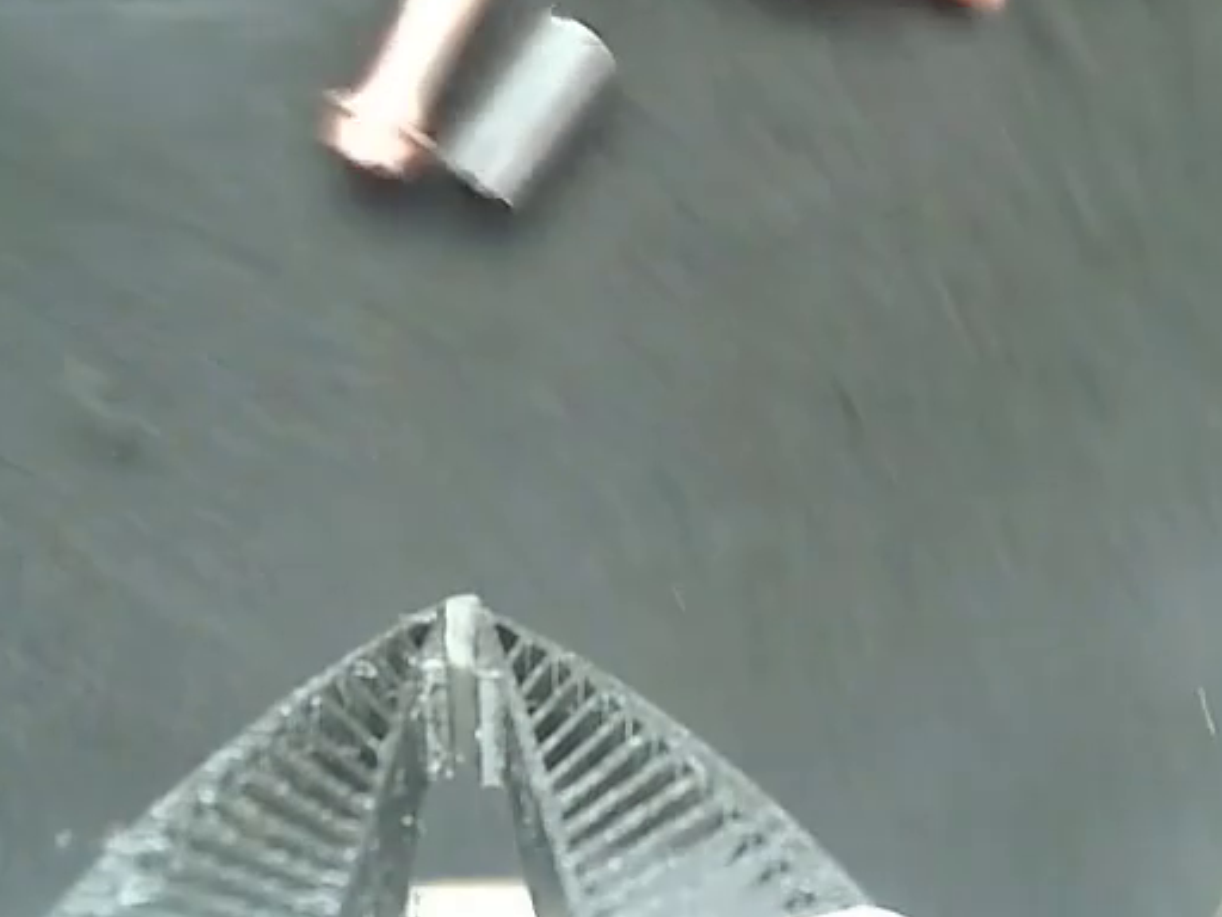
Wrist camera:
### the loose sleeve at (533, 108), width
I'd say 0.7 inches.

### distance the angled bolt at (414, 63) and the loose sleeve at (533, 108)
Close to 0.9 inches.

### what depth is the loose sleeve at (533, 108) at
The camera is 8.1 inches from the loose sleeve at (533, 108).

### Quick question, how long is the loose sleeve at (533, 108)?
1.5 inches end to end.

